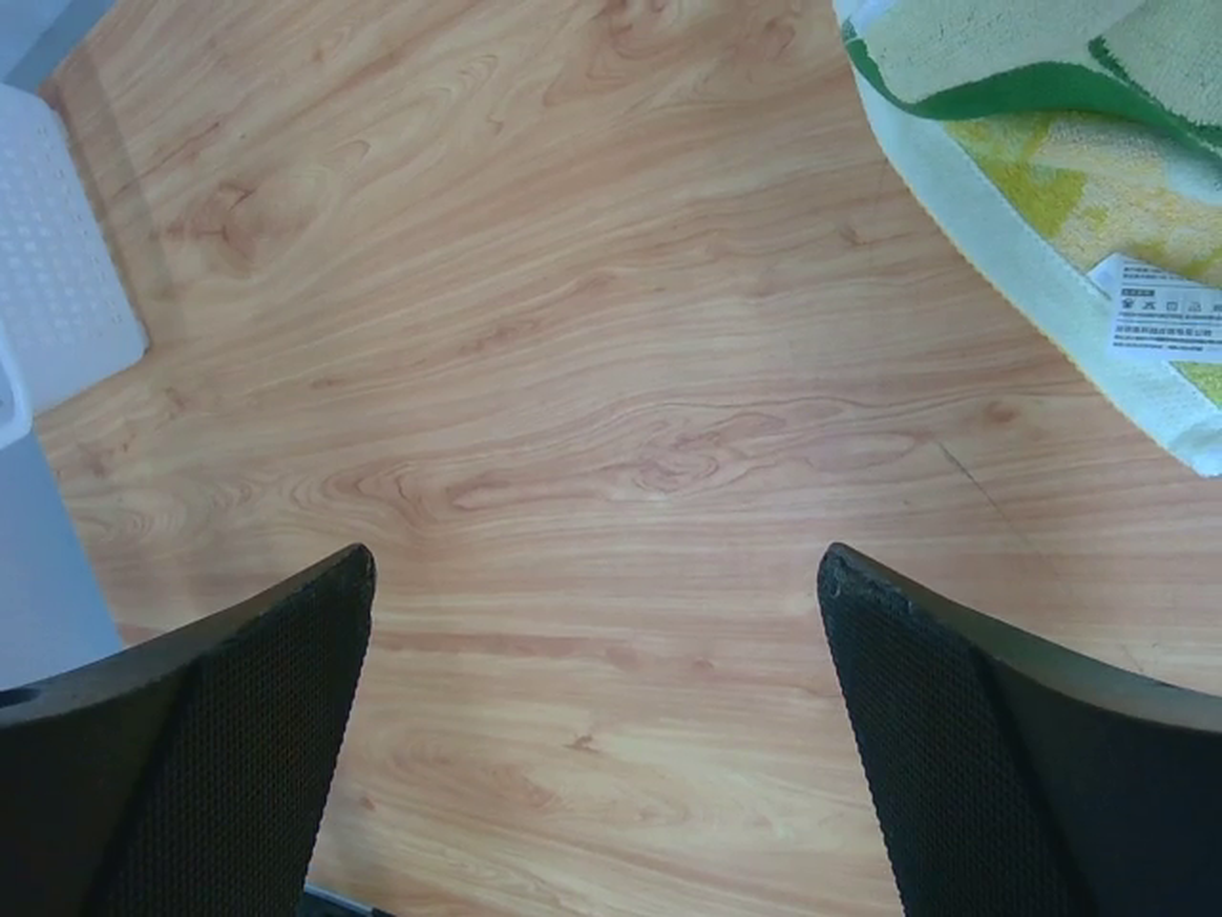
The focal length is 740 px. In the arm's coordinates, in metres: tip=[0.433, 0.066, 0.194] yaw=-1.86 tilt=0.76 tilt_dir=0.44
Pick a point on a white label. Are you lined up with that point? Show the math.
White label: pixel (1165, 314)
Spot straight below the gripper: (842, 385)
Offset right in the picture ≈ 0.096 m
Offset up in the picture ≈ 0.037 m
Picture right, in the arm's axes = (cos(yaw), sin(yaw)) = (cos(-1.86), sin(-1.86)) = (-0.285, -0.958)
Picture up, in the arm's axes = (-sin(yaw), cos(yaw)) = (0.958, -0.285)
Move = offset right × picture right + offset up × picture up = 0.096 × (-0.285, -0.958) + 0.037 × (0.958, -0.285) = (0.008, -0.103) m
New position = tip + move = (0.433, 0.066) + (0.008, -0.103) = (0.441, -0.037) m
Distance to move = √(0.008² + (-0.103)²) = 0.103 m
Lined up (within 0.02 m)? 0.103 ≥ 0.02, so no
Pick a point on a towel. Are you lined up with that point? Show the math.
Towel: pixel (1075, 109)
Spot straight below the gripper: (842, 385)
Offset right in the picture ≈ 0.065 m
Offset up in the picture ≈ 0.092 m
Picture right, in the arm's axes = (cos(yaw), sin(yaw)) = (cos(-1.86), sin(-1.86)) = (-0.285, -0.958)
Picture up, in the arm's axes = (-sin(yaw), cos(yaw)) = (0.958, -0.285)
Move = offset right × picture right + offset up × picture up = 0.065 × (-0.285, -0.958) + 0.092 × (0.958, -0.285) = (0.070, -0.088) m
New position = tip + move = (0.433, 0.066) + (0.070, -0.088) = (0.503, -0.022) m
Distance to move = √(0.070² + (-0.088)²) = 0.112 m
Lined up (within 0.02 m)? 0.112 ≥ 0.02, so no
